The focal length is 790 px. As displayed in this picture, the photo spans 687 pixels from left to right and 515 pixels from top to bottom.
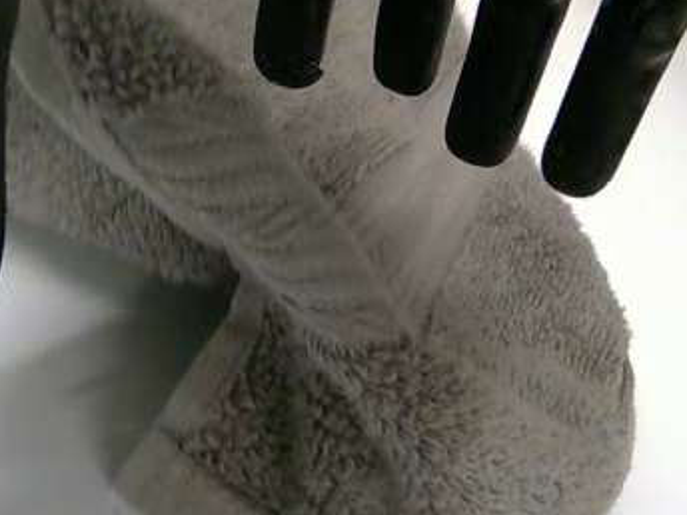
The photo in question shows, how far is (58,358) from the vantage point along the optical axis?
0.560ft

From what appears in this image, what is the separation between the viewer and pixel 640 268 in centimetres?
32.2

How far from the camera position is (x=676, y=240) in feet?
1.181

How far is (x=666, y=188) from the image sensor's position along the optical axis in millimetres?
400

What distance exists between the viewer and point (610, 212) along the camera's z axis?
34.6cm
